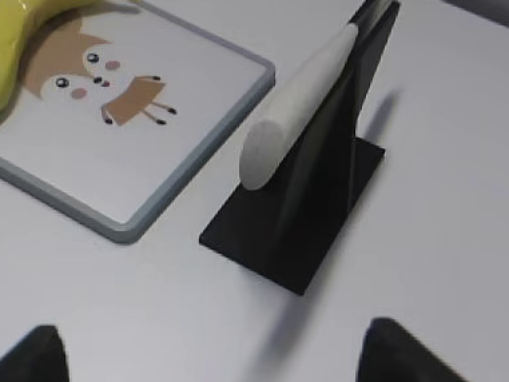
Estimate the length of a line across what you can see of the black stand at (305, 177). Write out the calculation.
Actual size ≈ 17.3 cm
Opposite edges: (250, 268), (384, 48)
Size in the image = √((384 − 250)² + (268 − 48)²) = 258 px
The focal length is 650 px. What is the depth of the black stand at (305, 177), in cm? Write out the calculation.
Distance from the camera = focal length × actual size / size in the image = 650 × 17.3 / 258 = 43.6 cm
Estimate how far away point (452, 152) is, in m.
0.514
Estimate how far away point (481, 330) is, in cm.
41.6
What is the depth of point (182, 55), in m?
0.534
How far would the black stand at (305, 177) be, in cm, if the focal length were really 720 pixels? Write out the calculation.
Distance from the camera = focal length × actual size / size in the image = 720 × 17.3 / 258 = 48.3 cm
